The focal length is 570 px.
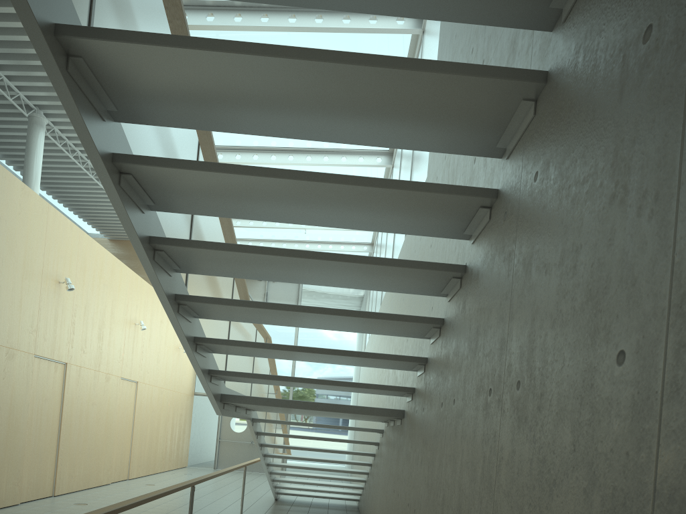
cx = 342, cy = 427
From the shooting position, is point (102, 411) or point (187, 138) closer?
point (187, 138)

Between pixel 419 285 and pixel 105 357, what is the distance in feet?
27.6

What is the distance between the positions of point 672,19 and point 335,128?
50.9 inches

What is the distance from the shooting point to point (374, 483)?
7.16 meters

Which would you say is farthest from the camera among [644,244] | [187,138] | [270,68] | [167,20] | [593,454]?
[187,138]

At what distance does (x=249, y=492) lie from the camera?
11367mm

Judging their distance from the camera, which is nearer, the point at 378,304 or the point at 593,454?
the point at 593,454

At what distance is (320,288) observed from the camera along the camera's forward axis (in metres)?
16.5

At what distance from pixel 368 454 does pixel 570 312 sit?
612 cm

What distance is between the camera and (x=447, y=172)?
11.6 ft

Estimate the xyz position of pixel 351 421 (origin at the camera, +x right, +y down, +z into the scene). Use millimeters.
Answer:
(243, -171, 16497)

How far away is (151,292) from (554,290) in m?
11.8

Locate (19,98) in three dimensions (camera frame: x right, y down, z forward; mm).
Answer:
(-4189, -4252, 7361)

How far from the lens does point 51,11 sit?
1.70m

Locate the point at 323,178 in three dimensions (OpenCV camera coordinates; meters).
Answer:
(-0.07, -0.97, 2.23)

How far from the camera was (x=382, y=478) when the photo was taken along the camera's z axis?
20.1ft

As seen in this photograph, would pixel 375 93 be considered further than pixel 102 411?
No

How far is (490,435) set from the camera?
2040mm

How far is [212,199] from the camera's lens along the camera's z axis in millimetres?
2487

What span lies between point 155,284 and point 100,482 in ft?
27.2

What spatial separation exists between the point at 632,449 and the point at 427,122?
1.50 metres

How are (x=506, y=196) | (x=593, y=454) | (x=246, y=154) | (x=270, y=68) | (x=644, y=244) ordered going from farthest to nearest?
(x=246, y=154) > (x=506, y=196) > (x=270, y=68) > (x=593, y=454) > (x=644, y=244)

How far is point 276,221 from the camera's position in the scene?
2.68 m
